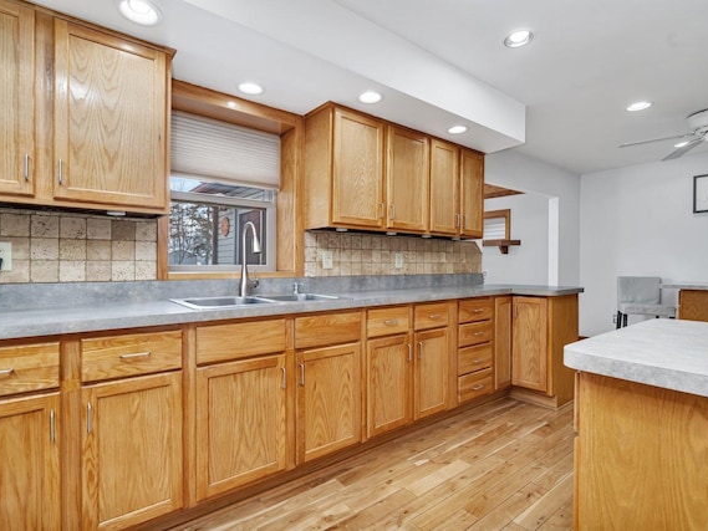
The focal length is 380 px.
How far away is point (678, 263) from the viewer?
4733mm

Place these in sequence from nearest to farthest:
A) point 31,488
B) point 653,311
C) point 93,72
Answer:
point 31,488, point 93,72, point 653,311

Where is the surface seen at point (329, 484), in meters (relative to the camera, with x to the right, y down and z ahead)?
(-0.13, 1.13, 1.95)

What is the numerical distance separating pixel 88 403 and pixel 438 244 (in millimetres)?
2829

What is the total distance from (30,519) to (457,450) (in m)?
2.04

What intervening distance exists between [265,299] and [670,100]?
3415 mm

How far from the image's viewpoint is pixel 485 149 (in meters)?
3.29

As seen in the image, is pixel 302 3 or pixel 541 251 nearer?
pixel 302 3

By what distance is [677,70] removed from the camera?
8.37 ft

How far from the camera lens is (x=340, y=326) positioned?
2077mm

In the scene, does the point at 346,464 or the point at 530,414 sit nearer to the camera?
the point at 346,464

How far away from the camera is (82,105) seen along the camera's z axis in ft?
5.11

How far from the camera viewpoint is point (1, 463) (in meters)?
1.21

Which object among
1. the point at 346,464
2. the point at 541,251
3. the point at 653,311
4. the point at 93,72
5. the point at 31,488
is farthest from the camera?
the point at 541,251

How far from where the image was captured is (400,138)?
2.71m

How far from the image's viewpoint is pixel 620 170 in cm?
517

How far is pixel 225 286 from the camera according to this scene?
2.21m

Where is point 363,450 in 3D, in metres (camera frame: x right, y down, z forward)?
(0.06, 1.12, 2.29)

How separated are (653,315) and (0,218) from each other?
5.75 metres

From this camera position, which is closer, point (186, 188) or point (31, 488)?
point (31, 488)

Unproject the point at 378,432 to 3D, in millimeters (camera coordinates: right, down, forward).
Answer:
(146, 990, 2262)

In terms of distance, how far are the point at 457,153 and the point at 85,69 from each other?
251 cm

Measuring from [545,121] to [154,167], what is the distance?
325 centimetres
